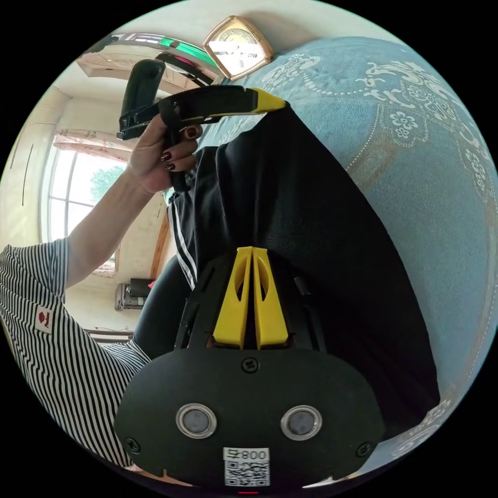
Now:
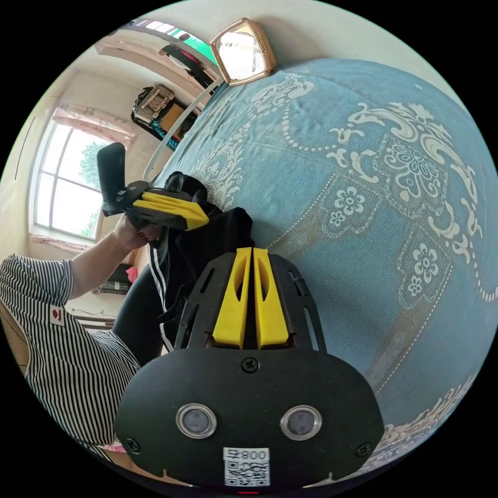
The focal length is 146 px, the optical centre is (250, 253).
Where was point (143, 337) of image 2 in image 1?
[171, 345]
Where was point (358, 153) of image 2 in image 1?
[388, 91]
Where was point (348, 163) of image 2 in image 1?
[386, 97]
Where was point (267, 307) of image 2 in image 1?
moved
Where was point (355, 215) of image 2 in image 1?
[414, 129]
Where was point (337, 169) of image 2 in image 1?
[380, 101]
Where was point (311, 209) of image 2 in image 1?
[375, 129]
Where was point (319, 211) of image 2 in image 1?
[383, 130]
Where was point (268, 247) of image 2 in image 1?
[347, 170]
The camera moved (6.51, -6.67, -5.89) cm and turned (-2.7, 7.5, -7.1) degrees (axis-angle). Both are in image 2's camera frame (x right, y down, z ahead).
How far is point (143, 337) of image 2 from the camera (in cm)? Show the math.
In image 1: (171, 345)
Lens distortion: too large to triangulate
Depth ≈ 31.0 cm
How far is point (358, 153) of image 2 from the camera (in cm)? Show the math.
In image 1: (388, 91)
Lens distortion: too large to triangulate
Depth ≈ 12.3 cm
